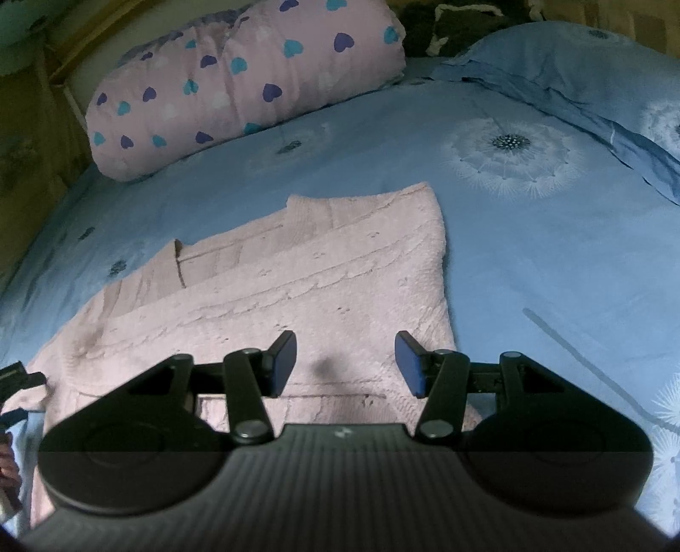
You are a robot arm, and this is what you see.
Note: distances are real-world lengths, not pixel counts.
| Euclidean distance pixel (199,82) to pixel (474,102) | 56.0 cm |
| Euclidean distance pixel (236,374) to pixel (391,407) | 10.9 cm |
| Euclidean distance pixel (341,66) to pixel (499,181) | 45.0 cm |
